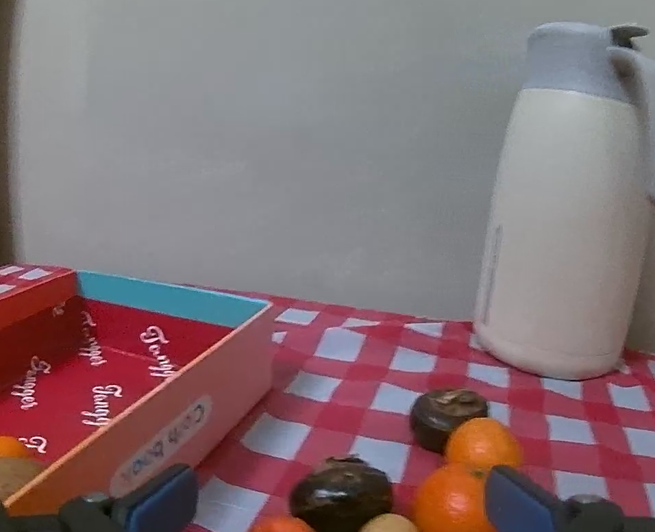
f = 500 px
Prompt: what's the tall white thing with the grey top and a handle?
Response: a thermos jug

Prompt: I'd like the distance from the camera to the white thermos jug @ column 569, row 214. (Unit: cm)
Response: around 32.3 centimetres

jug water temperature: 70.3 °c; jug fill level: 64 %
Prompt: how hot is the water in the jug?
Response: 70.3 °c

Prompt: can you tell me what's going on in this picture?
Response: a gripper is over a checkered table with some orange and dark round fruits, an open box on the left and a tall white jug at the back right.

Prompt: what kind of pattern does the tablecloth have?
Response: it has a red and white checkered pattern.

